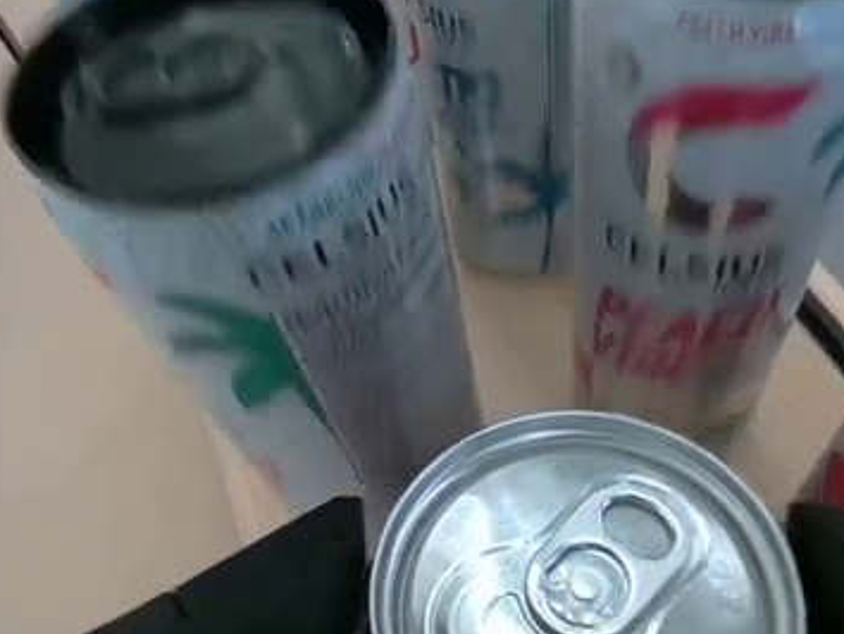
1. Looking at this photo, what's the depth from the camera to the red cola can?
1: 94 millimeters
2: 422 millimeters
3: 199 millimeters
1
